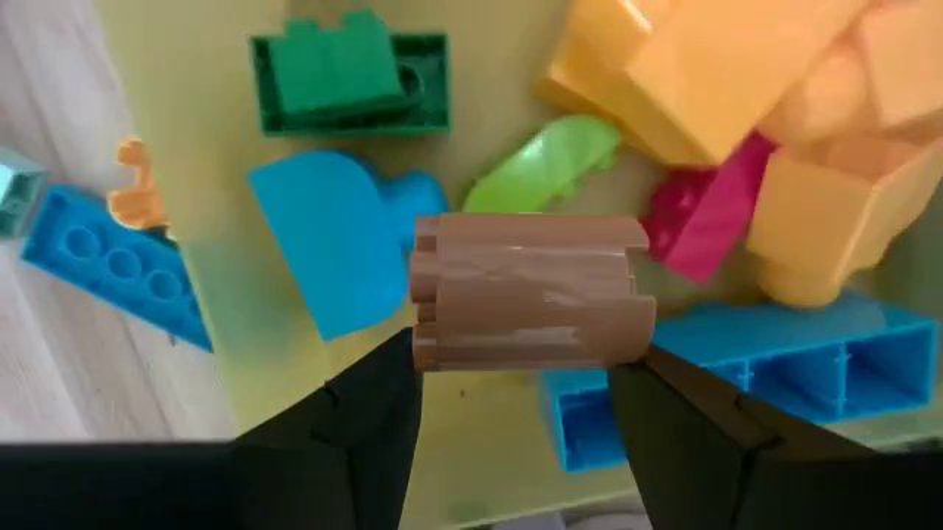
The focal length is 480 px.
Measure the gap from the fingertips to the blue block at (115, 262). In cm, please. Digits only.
16.3

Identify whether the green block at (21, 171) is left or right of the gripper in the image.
left

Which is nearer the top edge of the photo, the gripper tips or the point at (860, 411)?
the gripper tips

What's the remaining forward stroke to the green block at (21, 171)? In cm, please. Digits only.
7.6

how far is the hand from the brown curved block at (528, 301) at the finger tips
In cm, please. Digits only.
2.8

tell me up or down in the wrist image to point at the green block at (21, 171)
up

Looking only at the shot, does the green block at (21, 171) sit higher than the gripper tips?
yes

